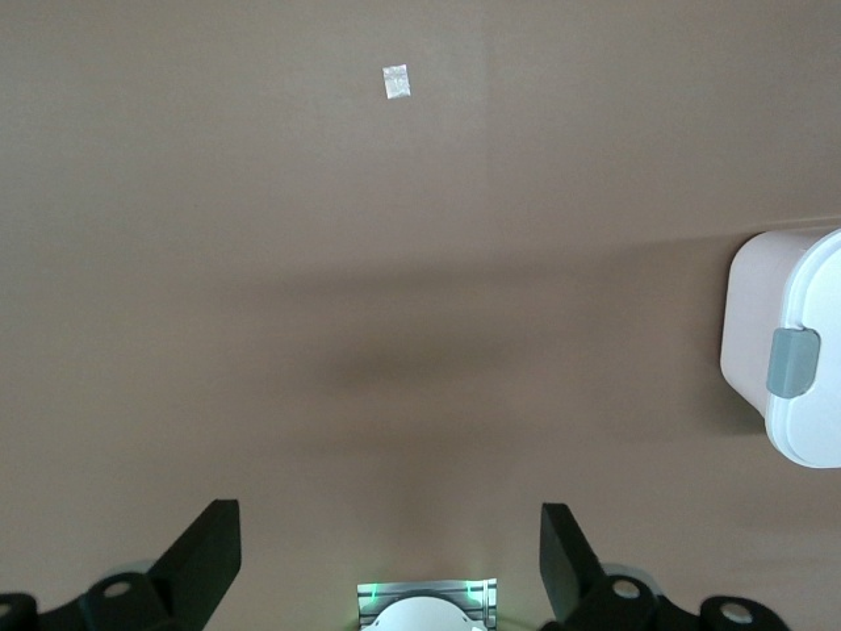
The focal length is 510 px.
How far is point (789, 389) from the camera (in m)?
0.462
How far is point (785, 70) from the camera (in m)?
0.518
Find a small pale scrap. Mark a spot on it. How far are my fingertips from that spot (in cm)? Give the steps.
Where the fingertips would meet: at (392, 513), depth ≈ 16.4 cm
Small pale scrap: at (396, 75), depth ≈ 51.3 cm
Ahead = object depth - fingertip depth = 51.3 - 16.4 = 34.9 cm
Right of the fingertips ≈ -1.8 cm
Down from the fingertips ≈ -31.1 cm
Total distance = √(ahead² + right² + down²) = √(34.9² + (-1.8)² + (-31.1)²) = 46.8 cm
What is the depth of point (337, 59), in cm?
50.7
